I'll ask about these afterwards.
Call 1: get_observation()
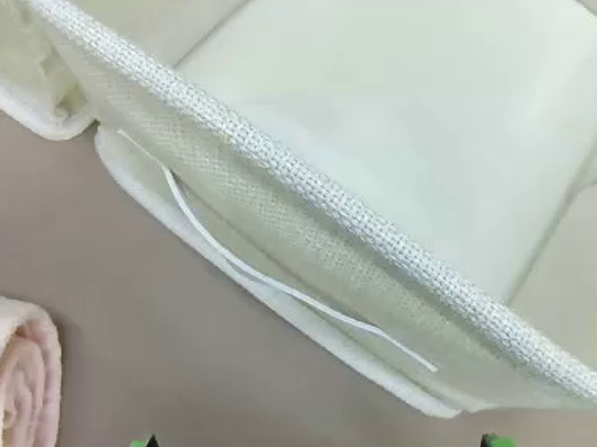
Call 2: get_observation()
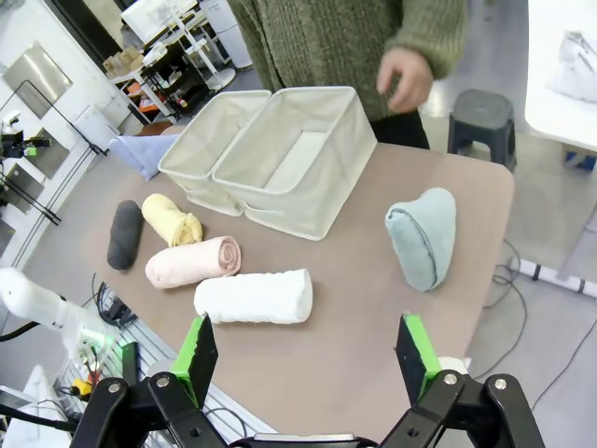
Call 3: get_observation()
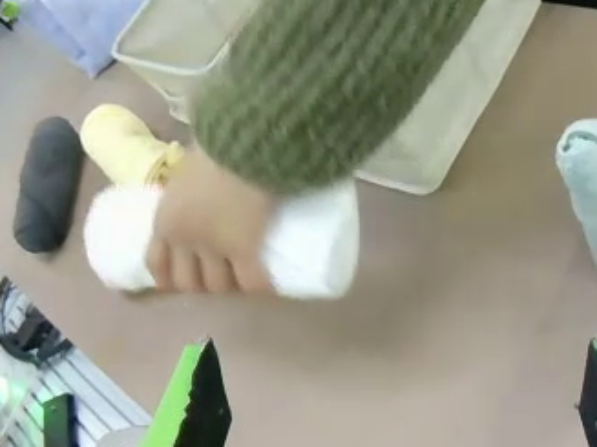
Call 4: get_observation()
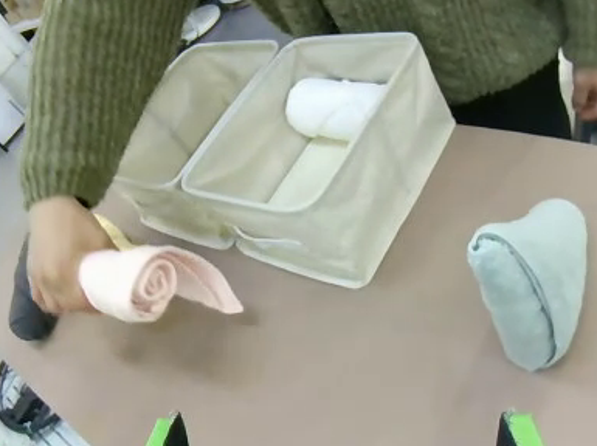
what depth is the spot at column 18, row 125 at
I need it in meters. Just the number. 3.998
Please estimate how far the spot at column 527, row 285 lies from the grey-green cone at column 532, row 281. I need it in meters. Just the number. 0.005
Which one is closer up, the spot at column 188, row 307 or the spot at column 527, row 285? spot at column 527, row 285
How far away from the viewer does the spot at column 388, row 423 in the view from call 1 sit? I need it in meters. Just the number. 0.243
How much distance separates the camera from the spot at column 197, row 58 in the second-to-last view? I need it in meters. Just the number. 0.907
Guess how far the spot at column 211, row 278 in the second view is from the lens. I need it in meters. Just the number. 0.628
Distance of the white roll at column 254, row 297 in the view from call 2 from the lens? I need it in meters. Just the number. 0.548
